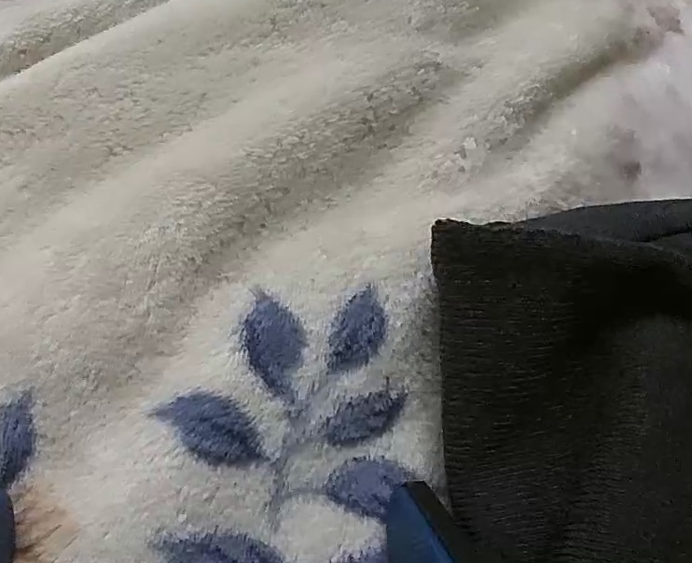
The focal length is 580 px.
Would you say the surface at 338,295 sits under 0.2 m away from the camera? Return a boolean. True
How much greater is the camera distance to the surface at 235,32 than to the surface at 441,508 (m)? 0.047 m.
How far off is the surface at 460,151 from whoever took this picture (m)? 0.149 m.
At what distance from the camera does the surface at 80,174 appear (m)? 0.129 m.
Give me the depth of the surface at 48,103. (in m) 0.133 m.
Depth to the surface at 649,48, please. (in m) 0.184 m.
